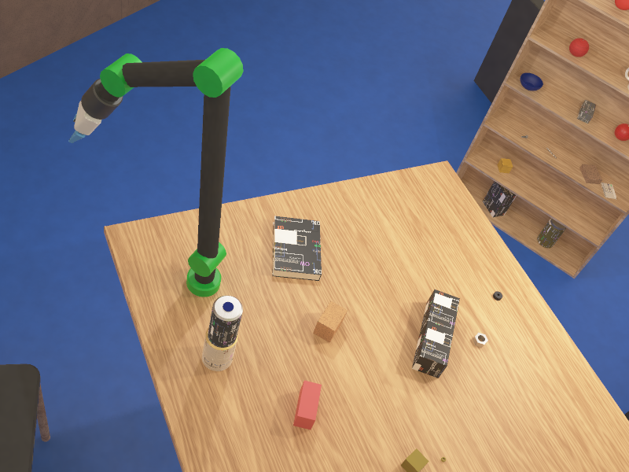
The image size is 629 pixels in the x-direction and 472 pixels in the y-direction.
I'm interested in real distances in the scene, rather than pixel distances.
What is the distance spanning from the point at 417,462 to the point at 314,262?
1.931 feet

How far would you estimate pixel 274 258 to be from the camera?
6.292 ft

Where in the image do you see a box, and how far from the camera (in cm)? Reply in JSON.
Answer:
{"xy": [329, 322], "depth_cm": 179.2}

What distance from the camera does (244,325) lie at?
1.804 metres

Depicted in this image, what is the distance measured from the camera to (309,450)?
1634 mm

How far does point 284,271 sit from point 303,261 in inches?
2.58

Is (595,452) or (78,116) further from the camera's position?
(595,452)

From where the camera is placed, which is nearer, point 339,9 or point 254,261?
point 254,261

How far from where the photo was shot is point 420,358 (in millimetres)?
1781

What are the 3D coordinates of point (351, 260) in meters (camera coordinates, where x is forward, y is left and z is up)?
(2.004, -0.104, -0.069)

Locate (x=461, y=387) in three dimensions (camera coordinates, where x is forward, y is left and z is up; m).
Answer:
(1.821, -0.374, -0.384)

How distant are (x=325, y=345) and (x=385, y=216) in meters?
0.499

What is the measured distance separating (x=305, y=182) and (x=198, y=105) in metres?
0.684

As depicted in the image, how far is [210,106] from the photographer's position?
4.539 feet

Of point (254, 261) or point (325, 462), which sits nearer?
point (325, 462)

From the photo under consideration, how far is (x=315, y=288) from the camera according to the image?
1.920 meters

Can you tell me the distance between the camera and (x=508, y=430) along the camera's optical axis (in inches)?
69.74

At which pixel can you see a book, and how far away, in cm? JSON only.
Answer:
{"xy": [296, 248], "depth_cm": 195.3}

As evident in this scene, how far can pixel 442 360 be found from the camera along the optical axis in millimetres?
1779
